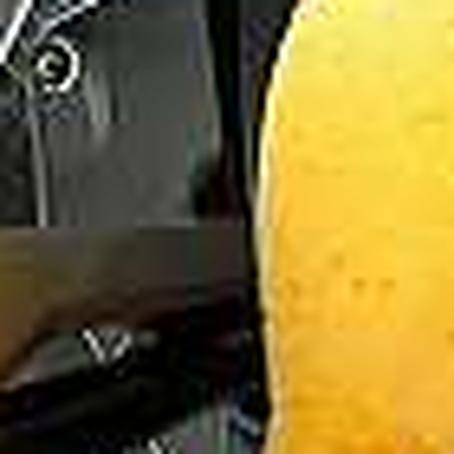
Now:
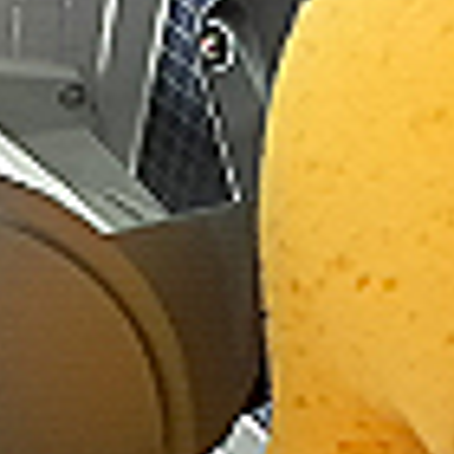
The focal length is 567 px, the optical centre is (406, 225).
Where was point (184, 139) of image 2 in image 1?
[10, 170]
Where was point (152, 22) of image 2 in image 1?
[1, 34]
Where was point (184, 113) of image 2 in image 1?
[15, 140]
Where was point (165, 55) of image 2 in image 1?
[8, 72]
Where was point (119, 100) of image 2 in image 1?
out of view
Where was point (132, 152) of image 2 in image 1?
out of view
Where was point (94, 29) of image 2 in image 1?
out of view
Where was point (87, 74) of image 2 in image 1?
out of view
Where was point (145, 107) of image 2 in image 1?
out of view
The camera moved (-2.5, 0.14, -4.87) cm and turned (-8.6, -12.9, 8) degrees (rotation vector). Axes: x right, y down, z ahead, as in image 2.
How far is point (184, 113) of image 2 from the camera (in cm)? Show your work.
In image 1: (15, 140)
Lens distortion: small
Corrected for the turn = (15, 140) rotated by (8.6, 12.9, -8) degrees = (161, 108)
Disparity in x = 161 - 184 = -23 px
Pixels from centre = 161 - 406 = -245 px
Depth = (focal length · move right - pixels from centre · move ahead) / disparity = (567 · (-2.5) - (-245) · (-4.87)) / (-23) = (-1417.5 - 1193.15) / (-23) = -2610.65 / (-23) = 113.5 cm
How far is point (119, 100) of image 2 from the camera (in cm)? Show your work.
In image 1: out of view, so can't triangulate
Depth by eye ≈ 110.4 cm
